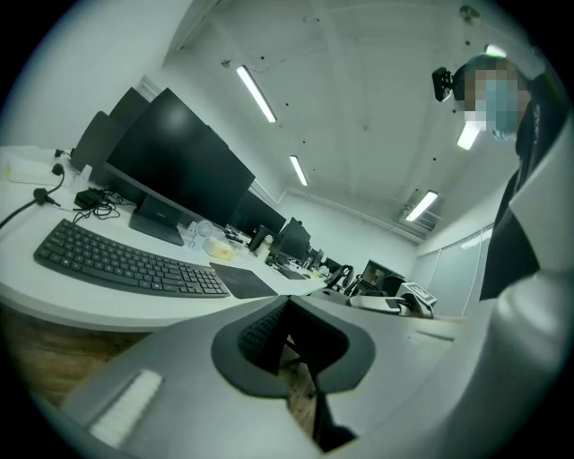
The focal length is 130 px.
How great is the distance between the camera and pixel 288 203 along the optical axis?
16.926 ft

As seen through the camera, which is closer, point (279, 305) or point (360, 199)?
point (279, 305)

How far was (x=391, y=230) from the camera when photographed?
3698 millimetres

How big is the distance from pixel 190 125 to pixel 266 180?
13.796ft

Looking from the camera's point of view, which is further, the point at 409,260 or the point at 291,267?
the point at 409,260

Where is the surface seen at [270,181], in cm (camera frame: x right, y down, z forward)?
(-53.5, -163.8, 450.2)

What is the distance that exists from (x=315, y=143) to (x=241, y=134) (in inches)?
76.17

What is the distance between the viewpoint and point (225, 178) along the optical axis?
21.28 inches

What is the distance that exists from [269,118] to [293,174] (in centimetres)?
255.6

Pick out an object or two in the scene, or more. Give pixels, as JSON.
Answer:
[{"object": "keyboard", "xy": [125, 261]}]

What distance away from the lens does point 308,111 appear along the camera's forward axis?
2282 millimetres

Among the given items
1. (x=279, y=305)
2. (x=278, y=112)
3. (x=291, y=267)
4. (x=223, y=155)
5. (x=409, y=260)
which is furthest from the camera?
(x=409, y=260)

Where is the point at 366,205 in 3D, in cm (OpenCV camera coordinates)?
(264.8, -76.3, 403.6)

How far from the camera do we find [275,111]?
254.6cm

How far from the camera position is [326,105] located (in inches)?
78.13

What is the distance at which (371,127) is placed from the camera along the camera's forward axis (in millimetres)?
1948

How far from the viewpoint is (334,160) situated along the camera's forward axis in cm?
325.7

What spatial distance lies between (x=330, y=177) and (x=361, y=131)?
1.83 metres
